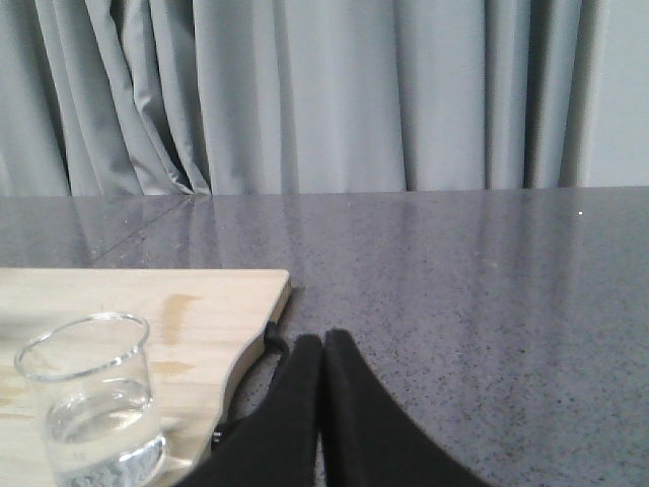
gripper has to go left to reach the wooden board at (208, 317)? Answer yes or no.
Yes.

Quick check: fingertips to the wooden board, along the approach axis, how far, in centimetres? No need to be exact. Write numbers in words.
Twenty centimetres.

